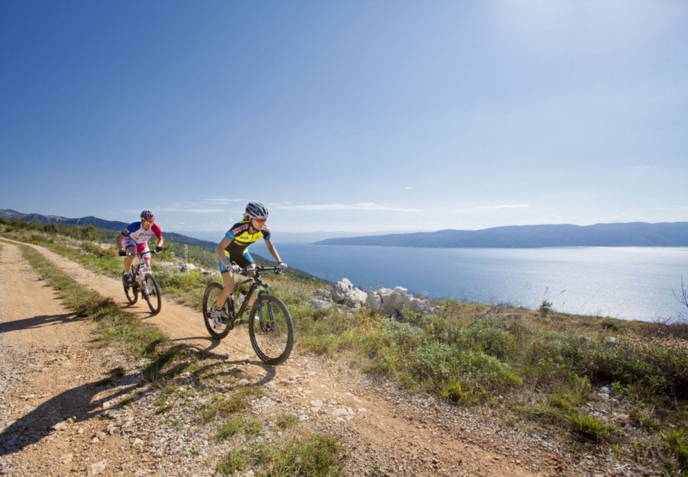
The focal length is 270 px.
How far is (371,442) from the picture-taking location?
339cm

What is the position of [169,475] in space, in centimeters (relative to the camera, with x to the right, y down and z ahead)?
(-180, 244, 281)

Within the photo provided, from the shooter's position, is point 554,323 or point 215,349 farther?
point 554,323

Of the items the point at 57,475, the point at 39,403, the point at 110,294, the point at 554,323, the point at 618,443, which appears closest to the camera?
the point at 57,475

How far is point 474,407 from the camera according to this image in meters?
4.08

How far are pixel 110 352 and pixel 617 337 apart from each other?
36.3 feet

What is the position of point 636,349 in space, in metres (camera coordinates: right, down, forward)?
(5.60, 2.11, 5.22)

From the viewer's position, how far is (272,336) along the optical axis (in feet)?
19.2

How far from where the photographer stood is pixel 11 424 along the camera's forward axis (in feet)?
11.4

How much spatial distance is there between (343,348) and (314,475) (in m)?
3.47

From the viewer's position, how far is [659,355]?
4785mm

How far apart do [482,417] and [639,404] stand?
2.23 m

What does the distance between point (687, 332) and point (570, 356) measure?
37.7 ft

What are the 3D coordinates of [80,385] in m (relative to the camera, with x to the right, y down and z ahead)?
(-4.28, 2.38, 4.43)

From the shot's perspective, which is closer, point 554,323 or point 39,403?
point 39,403

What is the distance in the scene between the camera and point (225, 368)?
5094 mm

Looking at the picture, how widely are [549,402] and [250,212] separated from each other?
610 centimetres

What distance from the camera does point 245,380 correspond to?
187 inches

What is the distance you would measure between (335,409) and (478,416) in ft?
6.77

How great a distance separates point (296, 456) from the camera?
118 inches

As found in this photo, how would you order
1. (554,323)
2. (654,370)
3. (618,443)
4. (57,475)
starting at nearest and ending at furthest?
(57,475) → (618,443) → (654,370) → (554,323)

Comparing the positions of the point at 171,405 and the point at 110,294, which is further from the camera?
the point at 110,294

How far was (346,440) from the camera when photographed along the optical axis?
3.41 m
